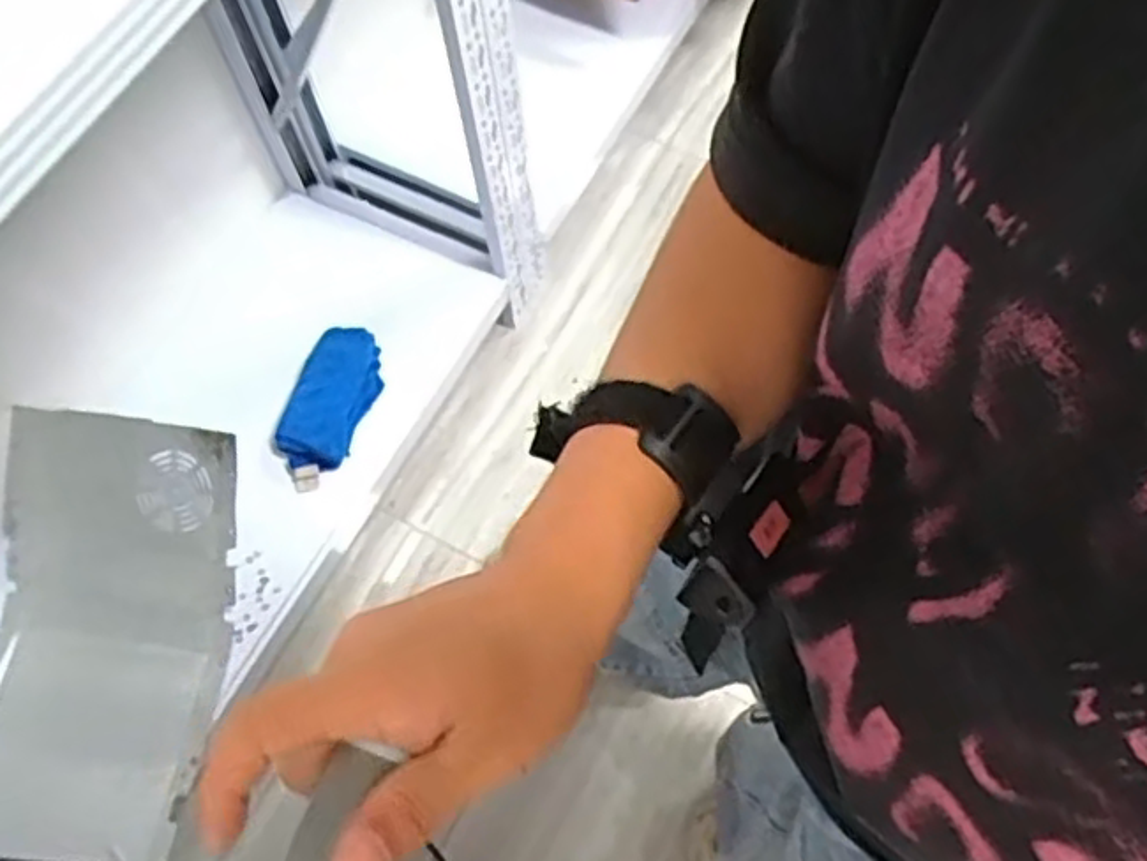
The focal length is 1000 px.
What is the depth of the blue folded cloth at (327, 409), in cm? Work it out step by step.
Edge pixels: (371, 332), (292, 481)
Real size ~ 22.6 cm
Size in the image = sqrt((371 - 292)**2 + (481 - 332)**2) = 169 px
Depth = focal length * real size / size in the image = 1000 * 22.6 / 169 = 133.7 cm
